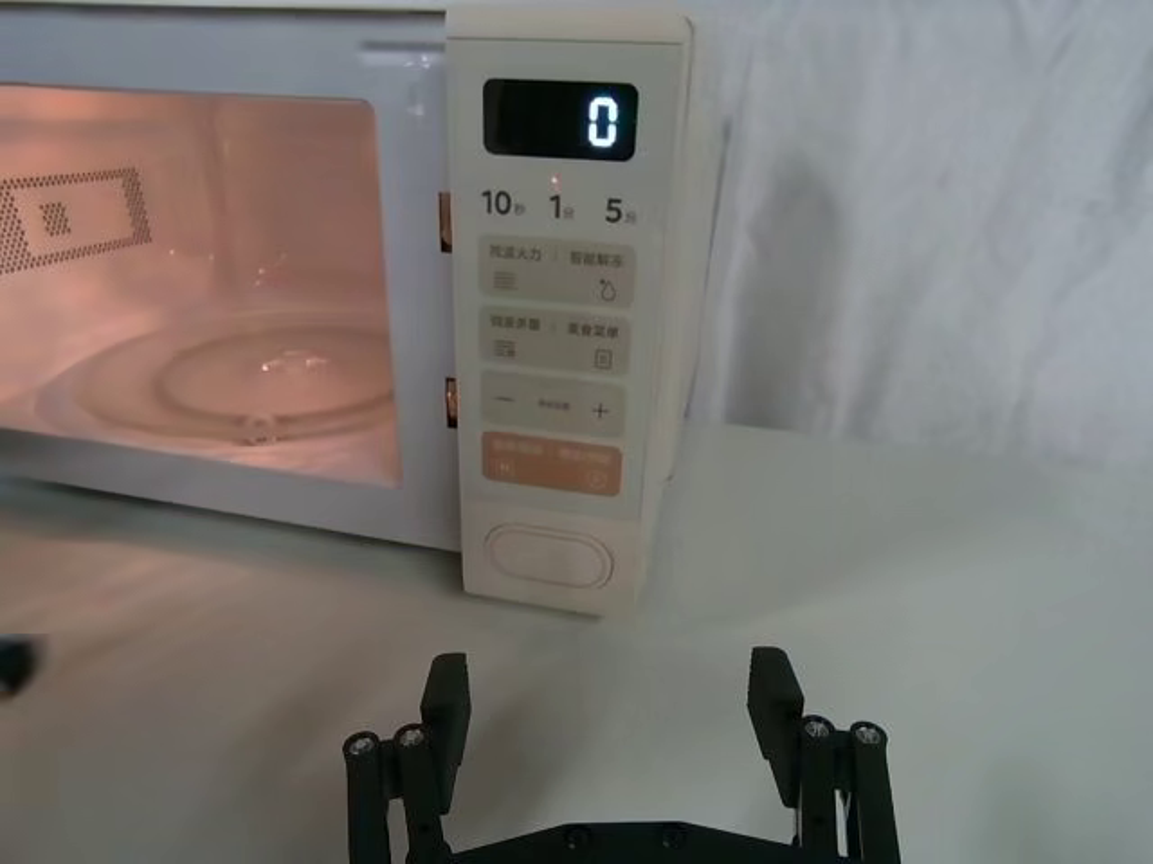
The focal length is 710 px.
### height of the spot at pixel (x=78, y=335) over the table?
around 5.8 cm

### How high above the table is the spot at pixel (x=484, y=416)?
around 10.6 cm

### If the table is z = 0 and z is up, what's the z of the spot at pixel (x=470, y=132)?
around 21.3 cm

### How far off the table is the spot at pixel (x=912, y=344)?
around 5.3 cm

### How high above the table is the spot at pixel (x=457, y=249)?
around 17.2 cm

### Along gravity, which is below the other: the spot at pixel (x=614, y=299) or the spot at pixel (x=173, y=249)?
the spot at pixel (x=173, y=249)

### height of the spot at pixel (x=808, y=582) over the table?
around 0.0 cm

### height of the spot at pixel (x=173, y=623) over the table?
around 0.0 cm

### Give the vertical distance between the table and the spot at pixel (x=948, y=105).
around 22.8 cm

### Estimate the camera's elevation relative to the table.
around 23.1 cm

